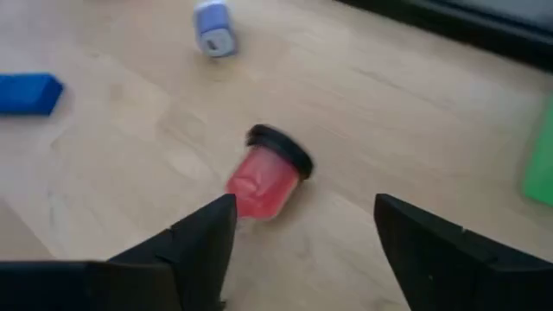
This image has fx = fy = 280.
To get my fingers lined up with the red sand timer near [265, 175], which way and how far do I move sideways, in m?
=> left 0.017 m
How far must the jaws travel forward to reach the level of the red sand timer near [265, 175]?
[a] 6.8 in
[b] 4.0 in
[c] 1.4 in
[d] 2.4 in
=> [c] 1.4 in
